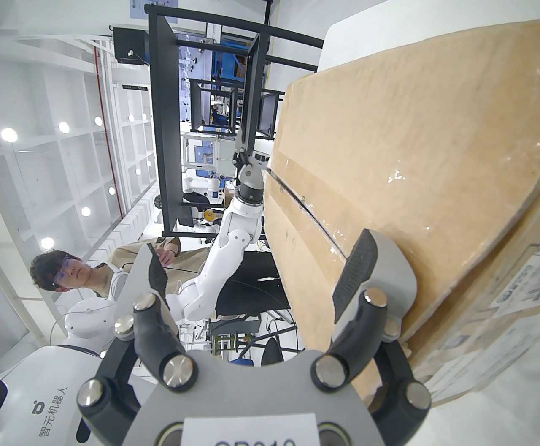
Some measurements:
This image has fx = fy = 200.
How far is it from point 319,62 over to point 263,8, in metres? roughly 3.631 m
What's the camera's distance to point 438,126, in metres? Estimated at 0.078 m.
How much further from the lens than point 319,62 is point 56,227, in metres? That's about 2.946 m.
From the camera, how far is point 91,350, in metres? It's roughly 0.431 m from the lens.
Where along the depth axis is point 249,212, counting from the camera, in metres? Estimated at 0.470 m.
